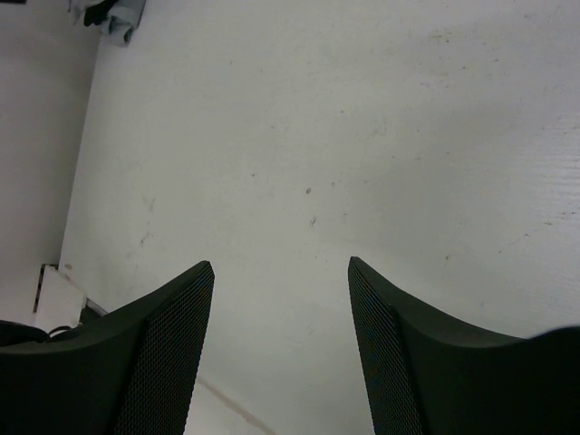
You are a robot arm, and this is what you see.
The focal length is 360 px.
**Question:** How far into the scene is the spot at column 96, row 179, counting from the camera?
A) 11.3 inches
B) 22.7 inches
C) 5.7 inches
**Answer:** B

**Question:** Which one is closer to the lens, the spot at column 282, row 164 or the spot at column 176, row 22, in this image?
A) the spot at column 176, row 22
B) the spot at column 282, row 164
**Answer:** B

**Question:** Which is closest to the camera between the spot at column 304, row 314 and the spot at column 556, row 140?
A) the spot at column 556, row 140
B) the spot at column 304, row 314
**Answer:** A

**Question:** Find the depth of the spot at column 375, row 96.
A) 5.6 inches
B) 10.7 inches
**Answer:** B

